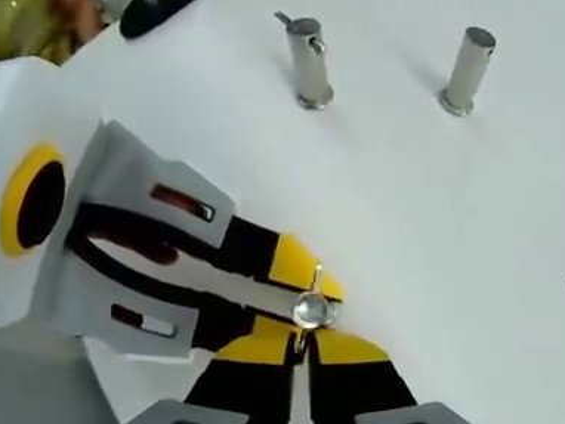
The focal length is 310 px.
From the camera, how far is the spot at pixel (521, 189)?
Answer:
About 16.1 cm
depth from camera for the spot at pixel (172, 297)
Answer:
About 11.1 cm
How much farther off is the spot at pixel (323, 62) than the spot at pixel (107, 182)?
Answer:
About 7.5 cm
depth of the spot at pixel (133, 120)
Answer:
About 24.3 cm
